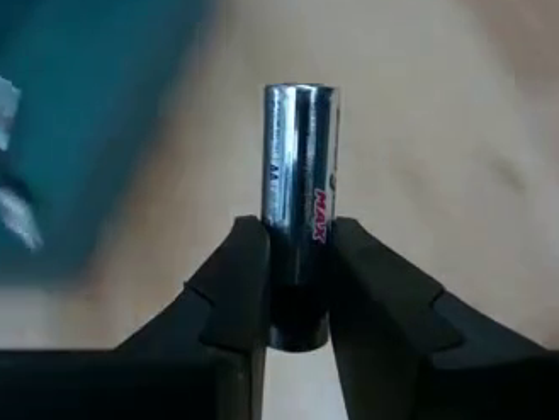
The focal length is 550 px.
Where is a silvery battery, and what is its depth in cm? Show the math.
Position in the image: (298, 162)
Edge pixels: (296, 351), (301, 84)
Apparent size = √((301 - 296)² + (351 - 84)²) = 267 px
Real size ≈ 4.7 cm
Depth = focal length × real size / apparent size = 550 × 4.7 / 267 = 9.7 cm
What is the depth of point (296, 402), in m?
0.191
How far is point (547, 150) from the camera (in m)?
0.184
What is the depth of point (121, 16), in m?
0.292
